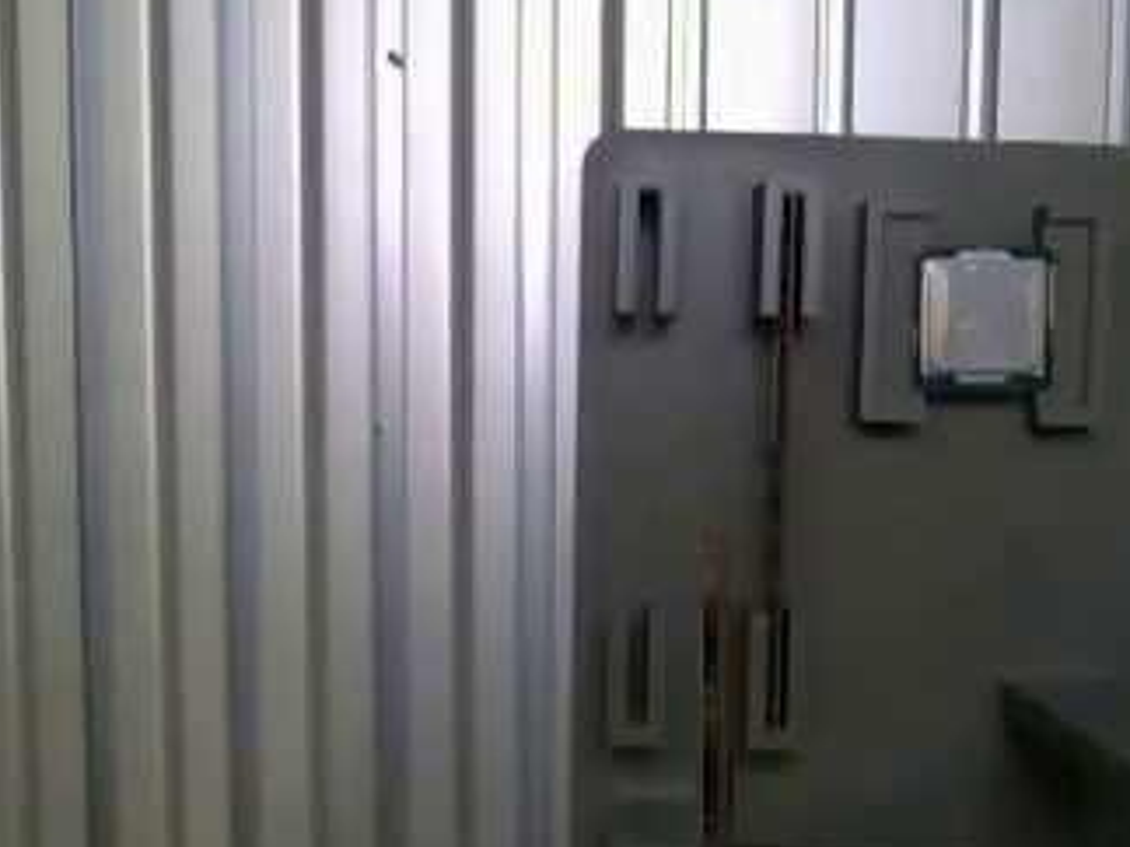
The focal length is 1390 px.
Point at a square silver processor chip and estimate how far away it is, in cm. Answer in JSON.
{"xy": [981, 299], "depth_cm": 35.3}
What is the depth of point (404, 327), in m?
0.37
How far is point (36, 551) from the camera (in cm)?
37.1
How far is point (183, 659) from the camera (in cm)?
37.6
